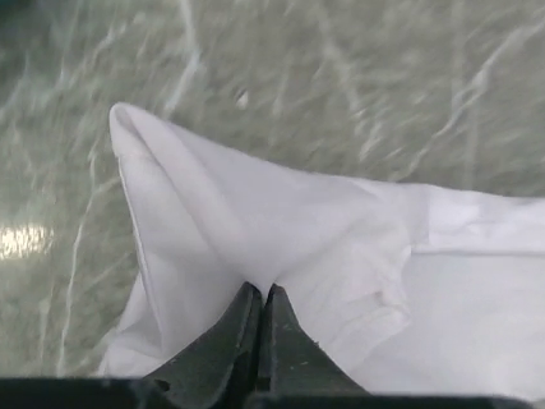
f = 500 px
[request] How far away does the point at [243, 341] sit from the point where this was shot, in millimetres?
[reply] Maybe 97 millimetres.
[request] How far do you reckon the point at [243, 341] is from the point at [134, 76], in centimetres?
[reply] Around 27.8 centimetres.
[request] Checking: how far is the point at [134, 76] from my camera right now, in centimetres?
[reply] About 33.8 centimetres from the camera.
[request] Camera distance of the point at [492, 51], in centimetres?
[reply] About 46.5 centimetres from the camera.
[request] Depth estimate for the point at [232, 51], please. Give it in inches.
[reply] Roughly 14.4 inches.
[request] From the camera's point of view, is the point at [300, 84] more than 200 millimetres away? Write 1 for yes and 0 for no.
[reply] 1
